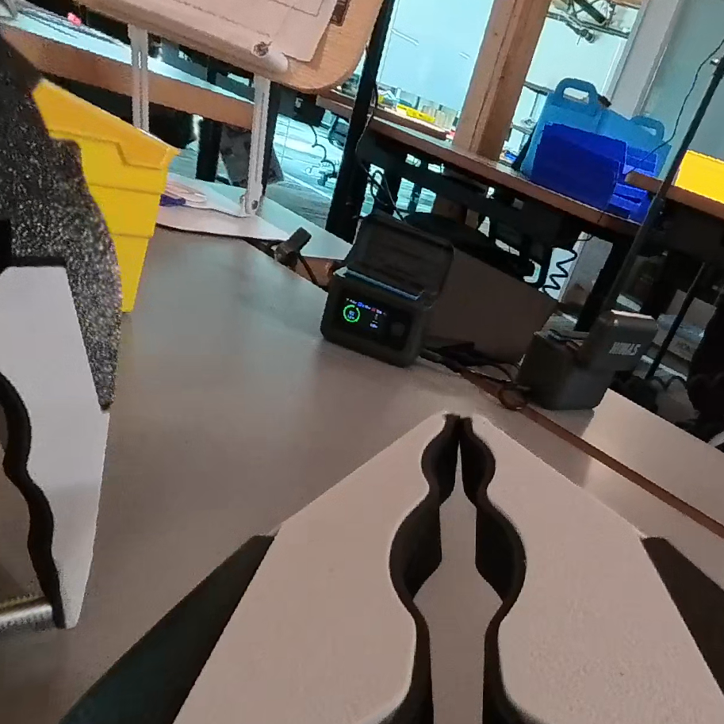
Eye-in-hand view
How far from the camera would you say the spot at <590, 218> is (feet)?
5.5 ft.

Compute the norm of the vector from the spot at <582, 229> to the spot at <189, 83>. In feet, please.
4.3 ft.

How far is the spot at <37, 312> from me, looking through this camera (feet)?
0.6 ft.

